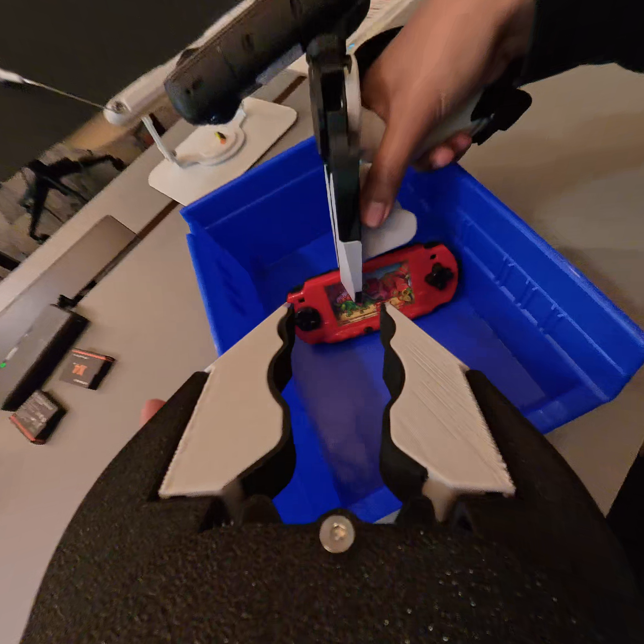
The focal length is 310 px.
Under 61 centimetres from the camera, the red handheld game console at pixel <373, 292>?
yes
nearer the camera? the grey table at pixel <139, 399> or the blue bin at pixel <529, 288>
blue bin
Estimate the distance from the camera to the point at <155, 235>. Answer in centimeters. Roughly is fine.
46
